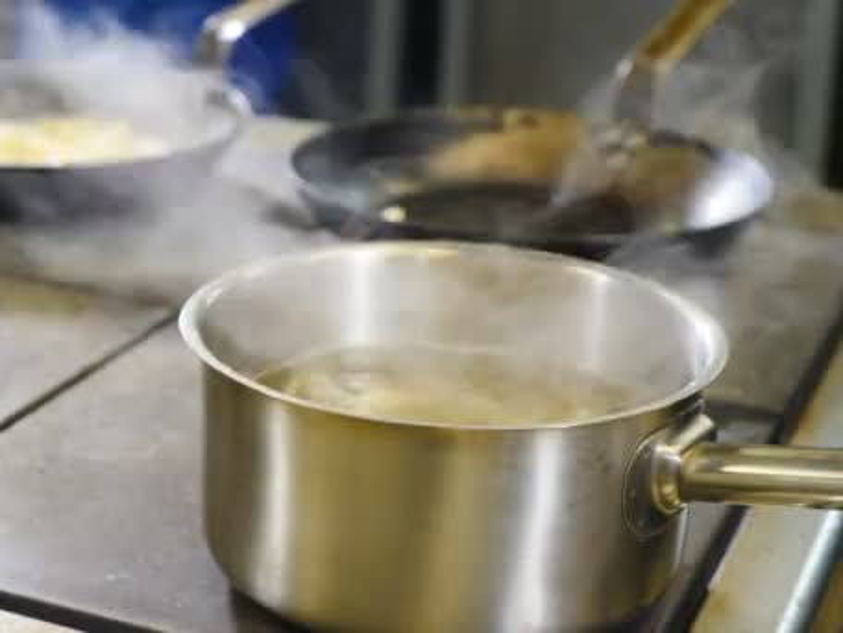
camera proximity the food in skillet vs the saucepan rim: saucepan rim
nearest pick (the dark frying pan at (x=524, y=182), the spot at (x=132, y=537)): spot at (x=132, y=537)
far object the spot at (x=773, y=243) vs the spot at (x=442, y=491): spot at (x=773, y=243)
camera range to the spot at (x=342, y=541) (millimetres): 780
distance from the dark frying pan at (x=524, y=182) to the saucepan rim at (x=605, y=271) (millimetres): 383
